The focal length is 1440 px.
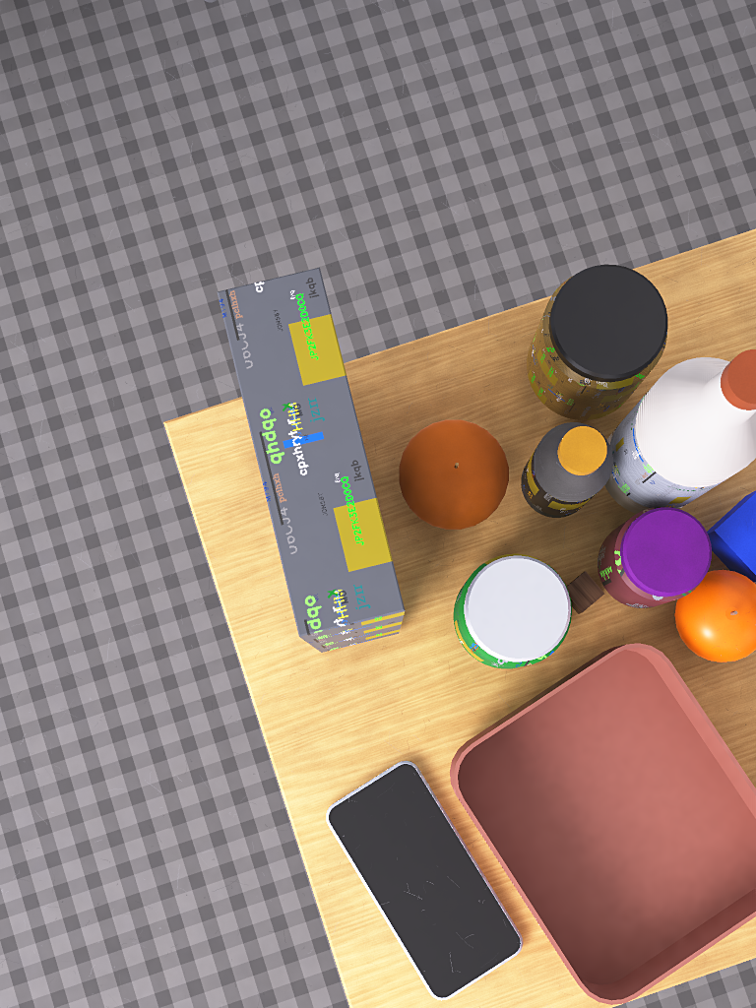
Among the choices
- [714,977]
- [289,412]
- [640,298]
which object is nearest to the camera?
[289,412]

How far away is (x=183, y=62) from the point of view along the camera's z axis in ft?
6.749

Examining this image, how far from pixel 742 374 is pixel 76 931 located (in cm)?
142.2

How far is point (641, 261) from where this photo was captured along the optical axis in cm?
201.7

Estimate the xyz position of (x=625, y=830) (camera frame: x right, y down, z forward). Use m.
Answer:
(0.177, 0.233, 1.032)

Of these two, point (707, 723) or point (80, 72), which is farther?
point (80, 72)

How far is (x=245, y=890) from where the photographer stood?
1905mm

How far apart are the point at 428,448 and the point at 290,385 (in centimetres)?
23.6

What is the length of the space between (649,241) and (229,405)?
1103 millimetres

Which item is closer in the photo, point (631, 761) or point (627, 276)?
point (627, 276)

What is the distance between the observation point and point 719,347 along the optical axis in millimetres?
1081

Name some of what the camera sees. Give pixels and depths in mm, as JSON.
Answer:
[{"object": "bottle", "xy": [686, 434], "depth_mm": 854}, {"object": "bin", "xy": [617, 820], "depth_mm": 1032}]

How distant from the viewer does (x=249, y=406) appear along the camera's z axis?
2.569ft

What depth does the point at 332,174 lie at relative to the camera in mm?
2035

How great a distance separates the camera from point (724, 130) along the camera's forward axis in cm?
204.1

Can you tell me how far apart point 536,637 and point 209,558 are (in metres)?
0.259

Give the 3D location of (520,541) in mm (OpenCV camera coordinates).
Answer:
(105, 28, 1062)

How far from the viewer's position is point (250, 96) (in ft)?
6.726
